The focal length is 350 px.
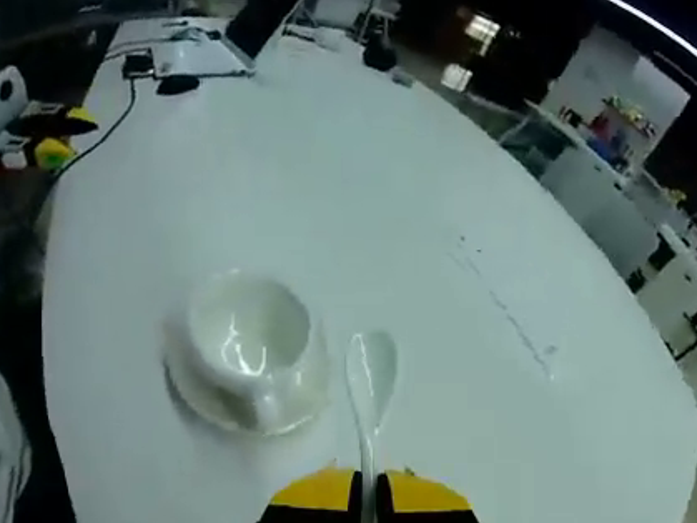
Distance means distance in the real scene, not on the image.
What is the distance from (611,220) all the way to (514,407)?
887mm

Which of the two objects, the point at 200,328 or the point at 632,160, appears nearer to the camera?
the point at 200,328

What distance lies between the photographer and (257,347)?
0.286 m

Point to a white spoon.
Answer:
[371,367]

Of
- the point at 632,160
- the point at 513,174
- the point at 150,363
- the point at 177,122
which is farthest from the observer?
the point at 632,160

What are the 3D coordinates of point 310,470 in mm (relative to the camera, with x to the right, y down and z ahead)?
(-34, 173, 255)

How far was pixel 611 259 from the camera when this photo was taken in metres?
0.886

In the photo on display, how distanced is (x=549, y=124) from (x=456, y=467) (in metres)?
4.391

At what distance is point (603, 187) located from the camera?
3.007 ft

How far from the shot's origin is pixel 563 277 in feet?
2.050

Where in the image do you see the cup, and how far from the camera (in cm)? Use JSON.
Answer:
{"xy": [248, 333], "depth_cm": 28.6}

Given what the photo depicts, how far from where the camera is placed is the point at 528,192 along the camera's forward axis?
872 mm

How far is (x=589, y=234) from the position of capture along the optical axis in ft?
3.100

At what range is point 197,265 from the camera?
362 mm

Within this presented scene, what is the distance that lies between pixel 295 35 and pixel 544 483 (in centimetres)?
167.9

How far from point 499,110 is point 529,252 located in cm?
303.1

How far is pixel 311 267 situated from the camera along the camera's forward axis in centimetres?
41.5

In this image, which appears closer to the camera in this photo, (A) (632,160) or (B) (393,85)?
(B) (393,85)

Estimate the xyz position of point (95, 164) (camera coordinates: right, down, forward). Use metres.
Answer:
(-0.382, -0.160, 0.418)
